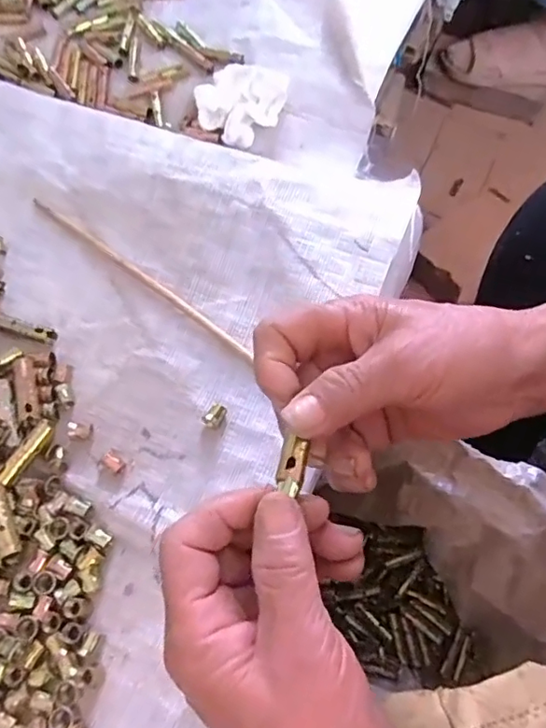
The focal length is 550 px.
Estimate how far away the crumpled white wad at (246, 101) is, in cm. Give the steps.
Opposite edges: (193, 98), (287, 98)
True span ≈ 7.3 cm
Apparent span = 287 - 193 = 94 px
Distance = focal length * true span / apparent span = 550 * 7.3 / 94 = 42.7 cm
